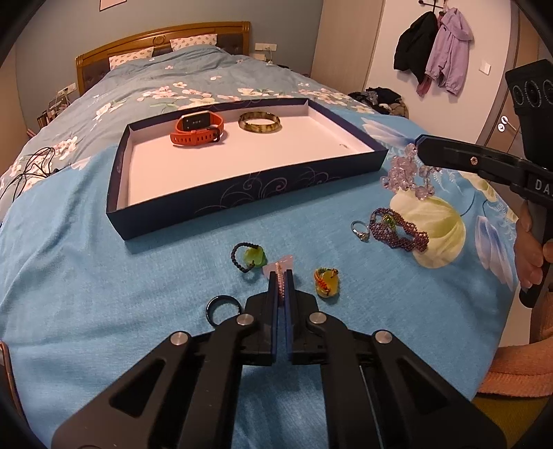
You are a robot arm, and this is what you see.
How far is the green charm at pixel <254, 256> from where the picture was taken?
141 millimetres
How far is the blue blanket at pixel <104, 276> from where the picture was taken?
115 millimetres
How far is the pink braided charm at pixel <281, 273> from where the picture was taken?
120 millimetres
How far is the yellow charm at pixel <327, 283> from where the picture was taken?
129 millimetres
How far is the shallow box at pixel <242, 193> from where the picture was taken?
169 millimetres
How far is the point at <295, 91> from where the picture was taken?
802 millimetres
